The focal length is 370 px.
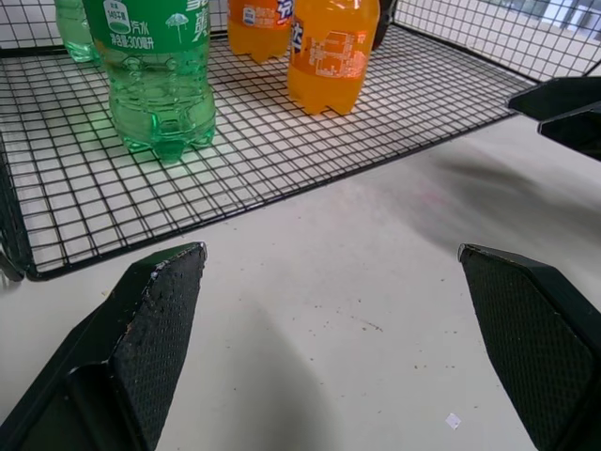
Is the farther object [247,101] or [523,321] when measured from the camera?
[247,101]

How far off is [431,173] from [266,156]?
0.369 feet

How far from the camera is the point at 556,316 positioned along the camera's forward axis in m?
0.065

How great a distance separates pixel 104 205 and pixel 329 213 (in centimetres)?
12.2

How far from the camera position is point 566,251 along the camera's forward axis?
209mm

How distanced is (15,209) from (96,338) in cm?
17.3

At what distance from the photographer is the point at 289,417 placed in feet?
0.425

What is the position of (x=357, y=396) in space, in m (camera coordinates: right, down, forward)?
(0.021, 0.063, 0.138)

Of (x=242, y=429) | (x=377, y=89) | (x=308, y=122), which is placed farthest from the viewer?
(x=377, y=89)

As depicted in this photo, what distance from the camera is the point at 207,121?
0.226 metres

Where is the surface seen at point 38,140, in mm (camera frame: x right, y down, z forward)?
(-166, -55, 232)

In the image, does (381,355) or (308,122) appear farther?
(308,122)

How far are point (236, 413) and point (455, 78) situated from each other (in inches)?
15.27

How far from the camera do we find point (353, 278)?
179 millimetres

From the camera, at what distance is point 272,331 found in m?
0.154

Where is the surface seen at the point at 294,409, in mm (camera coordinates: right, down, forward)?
(-2, 65, 132)

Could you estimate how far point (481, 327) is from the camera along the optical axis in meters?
0.093

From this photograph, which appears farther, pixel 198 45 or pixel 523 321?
pixel 198 45

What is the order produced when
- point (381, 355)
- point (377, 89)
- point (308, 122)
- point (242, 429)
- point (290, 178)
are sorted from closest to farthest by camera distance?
point (242, 429) → point (381, 355) → point (290, 178) → point (308, 122) → point (377, 89)

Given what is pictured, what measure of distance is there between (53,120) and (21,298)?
0.493 feet

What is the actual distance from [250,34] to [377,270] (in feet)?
0.824

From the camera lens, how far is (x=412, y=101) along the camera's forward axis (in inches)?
13.14

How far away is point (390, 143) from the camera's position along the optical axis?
276mm
